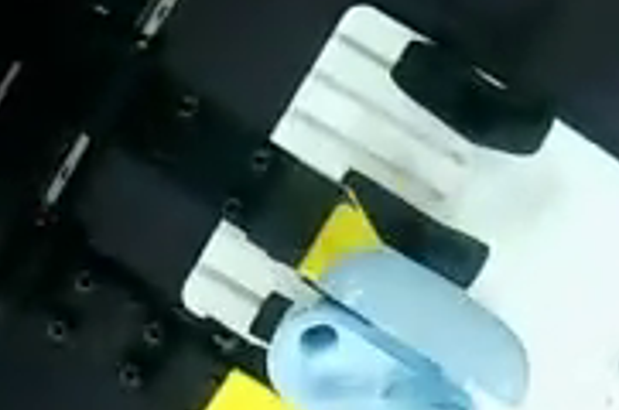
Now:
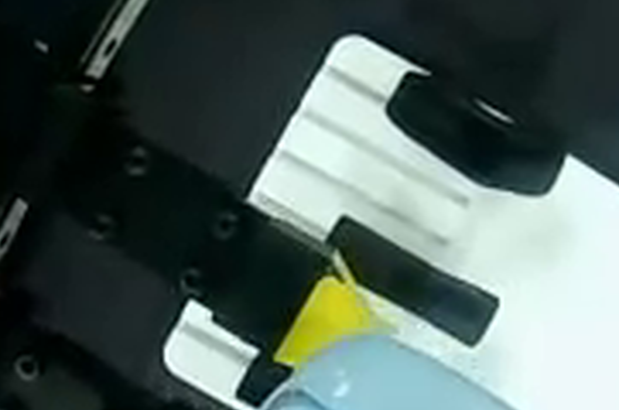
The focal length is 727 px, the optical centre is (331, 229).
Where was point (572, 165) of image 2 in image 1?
[559, 128]
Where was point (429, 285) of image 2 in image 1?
[426, 234]
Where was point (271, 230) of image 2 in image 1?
[298, 166]
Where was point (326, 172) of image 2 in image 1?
[335, 129]
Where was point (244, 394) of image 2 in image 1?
[256, 330]
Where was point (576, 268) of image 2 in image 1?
[562, 223]
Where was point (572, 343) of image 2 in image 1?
[558, 293]
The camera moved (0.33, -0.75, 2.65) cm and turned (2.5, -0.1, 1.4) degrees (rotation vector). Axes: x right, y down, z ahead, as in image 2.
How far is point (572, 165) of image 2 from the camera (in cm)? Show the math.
Match in image 1: (559, 128)
Lens distortion: too large to triangulate
Estimated depth: about 29.1 cm
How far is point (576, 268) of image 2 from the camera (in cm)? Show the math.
Match in image 1: (562, 223)
Lens distortion: too large to triangulate
Estimated depth: about 28.9 cm
